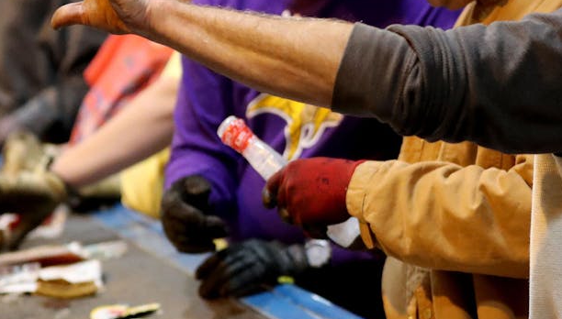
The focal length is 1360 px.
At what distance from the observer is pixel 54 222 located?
4.53 m

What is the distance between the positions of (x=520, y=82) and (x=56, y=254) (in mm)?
2233

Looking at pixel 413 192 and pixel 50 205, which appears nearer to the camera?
pixel 413 192

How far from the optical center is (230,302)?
346cm

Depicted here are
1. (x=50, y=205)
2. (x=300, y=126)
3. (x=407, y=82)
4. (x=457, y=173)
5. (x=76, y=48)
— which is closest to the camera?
(x=407, y=82)

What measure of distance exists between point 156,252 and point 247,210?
1.61ft

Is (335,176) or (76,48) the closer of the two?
(335,176)

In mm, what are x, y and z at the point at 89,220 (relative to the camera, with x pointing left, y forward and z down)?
(623, 4562, 198)

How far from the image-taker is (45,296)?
3685 millimetres

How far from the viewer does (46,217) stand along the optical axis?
4.35m

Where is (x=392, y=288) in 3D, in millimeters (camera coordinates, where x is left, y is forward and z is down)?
(-247, 3018, 286)

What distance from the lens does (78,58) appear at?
5491mm

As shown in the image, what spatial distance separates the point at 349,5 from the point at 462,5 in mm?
550

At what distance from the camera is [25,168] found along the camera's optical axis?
4848 mm

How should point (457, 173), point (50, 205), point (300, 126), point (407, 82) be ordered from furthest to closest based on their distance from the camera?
point (50, 205), point (300, 126), point (457, 173), point (407, 82)

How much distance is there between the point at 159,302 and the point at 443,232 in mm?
1164

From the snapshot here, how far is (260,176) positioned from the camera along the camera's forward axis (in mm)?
3574

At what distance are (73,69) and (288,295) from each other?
2.36 metres

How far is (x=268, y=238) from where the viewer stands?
3660mm

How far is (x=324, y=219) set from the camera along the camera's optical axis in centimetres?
274

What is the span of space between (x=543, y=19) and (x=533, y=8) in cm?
68

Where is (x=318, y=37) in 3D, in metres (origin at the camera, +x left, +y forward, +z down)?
(-0.06, 2.09, -0.19)

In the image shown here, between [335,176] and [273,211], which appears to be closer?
[335,176]
